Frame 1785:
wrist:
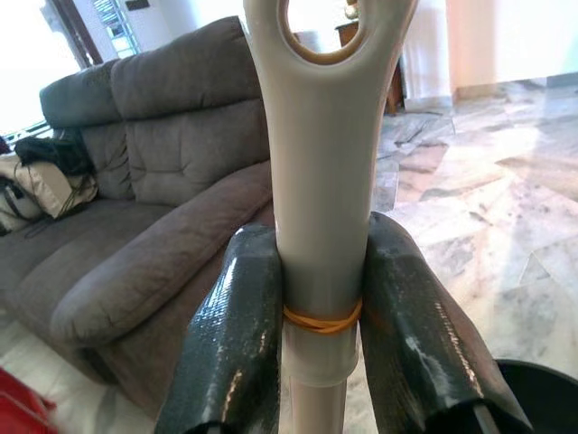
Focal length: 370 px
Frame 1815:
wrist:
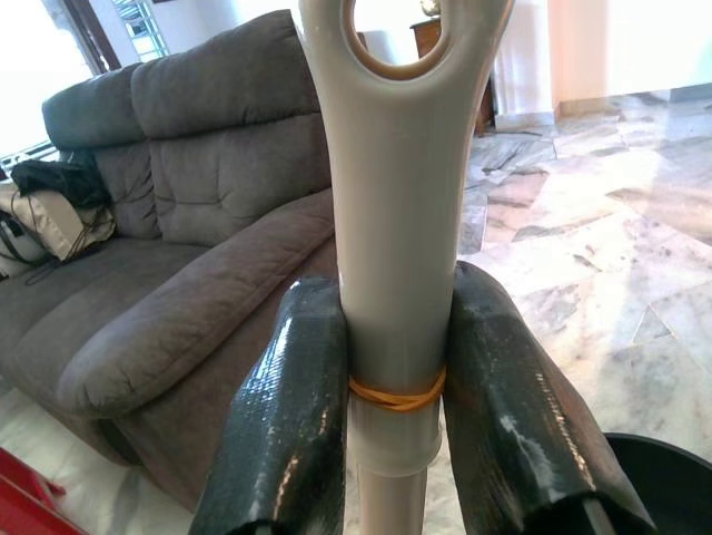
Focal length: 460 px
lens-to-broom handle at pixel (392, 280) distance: 7.2 centimetres
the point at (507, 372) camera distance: 6.3 centimetres
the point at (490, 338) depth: 7.0 centimetres
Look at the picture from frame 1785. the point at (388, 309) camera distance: 6.4 centimetres
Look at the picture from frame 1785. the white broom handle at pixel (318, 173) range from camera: 7.0 centimetres
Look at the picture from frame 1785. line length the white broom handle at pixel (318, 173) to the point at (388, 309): 2.8 centimetres
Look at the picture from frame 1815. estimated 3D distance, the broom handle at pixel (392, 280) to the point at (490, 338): 1.8 centimetres
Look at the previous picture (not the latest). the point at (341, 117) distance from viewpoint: 6.5 centimetres
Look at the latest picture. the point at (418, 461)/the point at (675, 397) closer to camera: The point at (418, 461)
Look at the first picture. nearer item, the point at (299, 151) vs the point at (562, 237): The point at (299, 151)
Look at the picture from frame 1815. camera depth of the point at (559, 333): 115.3 centimetres
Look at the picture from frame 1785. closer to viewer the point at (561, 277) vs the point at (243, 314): The point at (243, 314)
